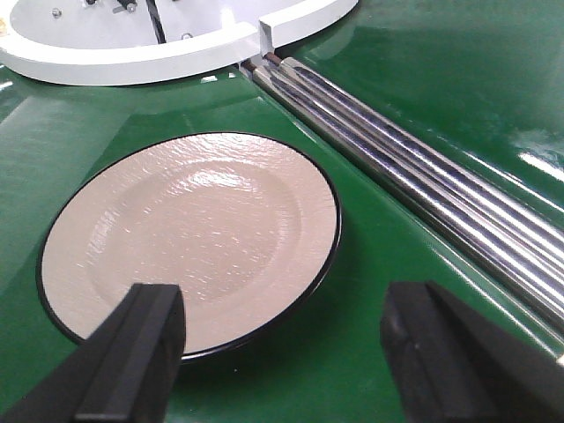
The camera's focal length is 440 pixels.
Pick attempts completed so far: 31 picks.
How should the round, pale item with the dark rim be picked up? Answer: Grip it gently by its edge and keep it level while lifting.
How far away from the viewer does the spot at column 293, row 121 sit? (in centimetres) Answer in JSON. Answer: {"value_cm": 49.7}
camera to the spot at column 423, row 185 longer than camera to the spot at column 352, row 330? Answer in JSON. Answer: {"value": true}
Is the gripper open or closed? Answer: It is open.
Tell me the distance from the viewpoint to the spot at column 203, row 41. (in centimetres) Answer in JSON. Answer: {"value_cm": 57.4}
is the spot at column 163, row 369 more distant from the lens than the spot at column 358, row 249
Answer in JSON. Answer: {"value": false}
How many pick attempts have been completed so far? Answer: 31 picks
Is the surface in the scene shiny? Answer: Yes, it is glossy and shows reflections.
